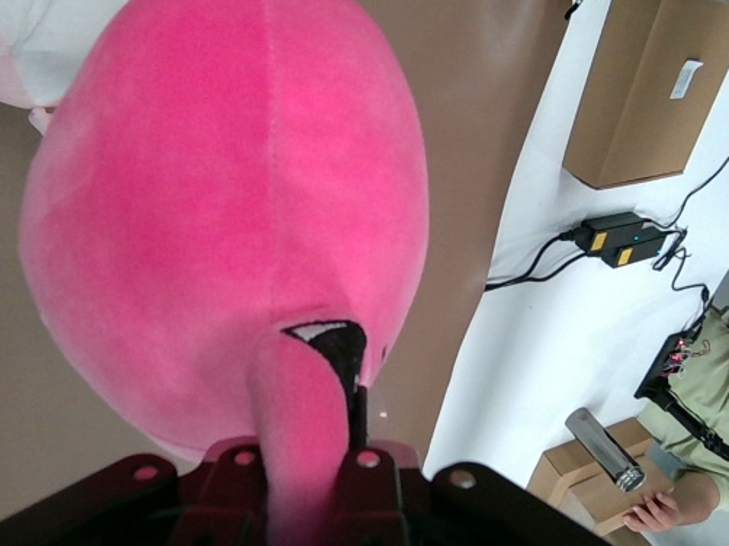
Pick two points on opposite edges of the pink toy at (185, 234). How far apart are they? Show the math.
True size ≈ 12.3 cm
Edges: (27, 179), (406, 313)
Size in pixels = √((406 - 27)² + (313 - 179)²) = 402 px
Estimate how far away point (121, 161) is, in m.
0.153
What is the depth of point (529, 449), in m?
1.259
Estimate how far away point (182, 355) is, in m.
0.147
